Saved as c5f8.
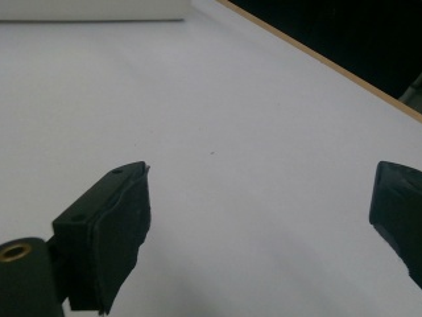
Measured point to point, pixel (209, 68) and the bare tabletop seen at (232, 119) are 0.089 m apart.
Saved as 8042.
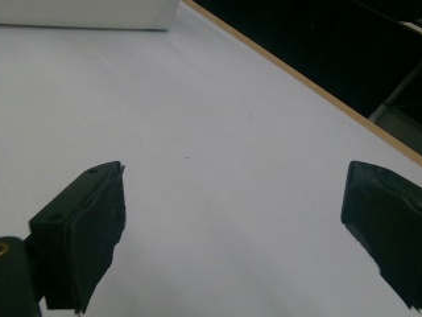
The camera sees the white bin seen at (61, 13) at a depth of 0.296 m.
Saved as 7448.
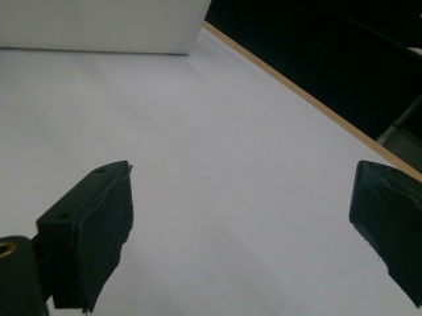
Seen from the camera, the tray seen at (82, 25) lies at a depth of 0.305 m.
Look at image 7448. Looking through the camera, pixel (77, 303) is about 0.067 m away.
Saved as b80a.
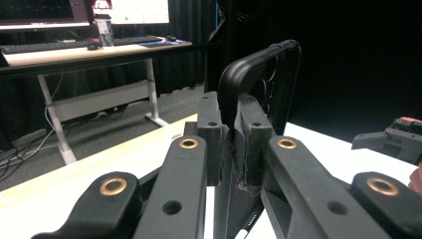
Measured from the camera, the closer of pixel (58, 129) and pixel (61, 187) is pixel (61, 187).
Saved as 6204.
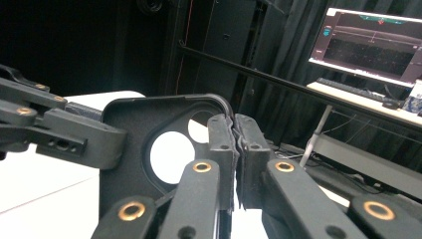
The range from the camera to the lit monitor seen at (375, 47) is 1.297 m.
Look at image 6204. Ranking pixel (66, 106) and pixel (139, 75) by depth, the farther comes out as pixel (139, 75).
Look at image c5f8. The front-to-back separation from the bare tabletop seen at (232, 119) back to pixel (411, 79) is 1.140 m.
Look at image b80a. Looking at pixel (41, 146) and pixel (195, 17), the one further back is pixel (195, 17).
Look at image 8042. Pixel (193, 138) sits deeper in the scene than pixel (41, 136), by 0.058 m.
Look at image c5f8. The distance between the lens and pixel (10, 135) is 0.180 m.
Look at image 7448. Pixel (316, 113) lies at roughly 0.442 m from the camera.
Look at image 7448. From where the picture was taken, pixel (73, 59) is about 0.311 m away.
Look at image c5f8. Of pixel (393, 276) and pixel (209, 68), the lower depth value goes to pixel (393, 276).
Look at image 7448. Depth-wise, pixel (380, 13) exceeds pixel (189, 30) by 1.148 m.
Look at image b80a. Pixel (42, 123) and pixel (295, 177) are 2.232 m apart.
